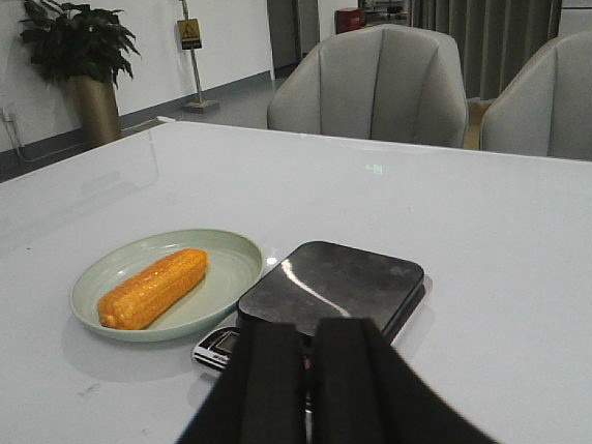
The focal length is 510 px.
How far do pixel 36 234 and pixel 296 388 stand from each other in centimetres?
71.9

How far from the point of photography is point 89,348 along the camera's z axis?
1.565ft

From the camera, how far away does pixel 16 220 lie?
0.76 meters

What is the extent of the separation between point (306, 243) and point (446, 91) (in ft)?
2.26

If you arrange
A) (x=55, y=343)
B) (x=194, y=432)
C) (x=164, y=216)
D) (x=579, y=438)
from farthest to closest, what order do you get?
(x=164, y=216) > (x=55, y=343) > (x=579, y=438) > (x=194, y=432)

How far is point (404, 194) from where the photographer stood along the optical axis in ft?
2.41

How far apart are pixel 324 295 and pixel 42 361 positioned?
0.26m

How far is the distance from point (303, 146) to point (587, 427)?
2.334 feet

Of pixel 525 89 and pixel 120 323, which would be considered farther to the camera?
pixel 525 89

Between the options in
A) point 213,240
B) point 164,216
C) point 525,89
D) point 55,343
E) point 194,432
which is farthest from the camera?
point 525,89

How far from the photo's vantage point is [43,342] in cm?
49.1

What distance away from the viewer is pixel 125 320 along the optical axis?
0.46 meters

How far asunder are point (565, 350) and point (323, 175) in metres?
0.48

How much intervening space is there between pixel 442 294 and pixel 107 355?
0.32 metres

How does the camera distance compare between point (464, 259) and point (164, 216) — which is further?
point (164, 216)

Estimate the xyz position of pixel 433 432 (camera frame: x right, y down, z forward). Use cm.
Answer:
(2.0, 3.0, 7.3)

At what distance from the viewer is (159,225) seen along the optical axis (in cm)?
70.7

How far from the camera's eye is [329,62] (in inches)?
49.22

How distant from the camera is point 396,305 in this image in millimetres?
432

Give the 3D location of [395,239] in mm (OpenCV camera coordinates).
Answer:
(121, 21, 616)

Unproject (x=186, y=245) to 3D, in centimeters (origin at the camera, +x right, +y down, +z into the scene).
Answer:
(-13.1, 2.9, 61.2)

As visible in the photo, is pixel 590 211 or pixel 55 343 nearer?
pixel 55 343

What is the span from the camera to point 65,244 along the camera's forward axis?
67.7 centimetres
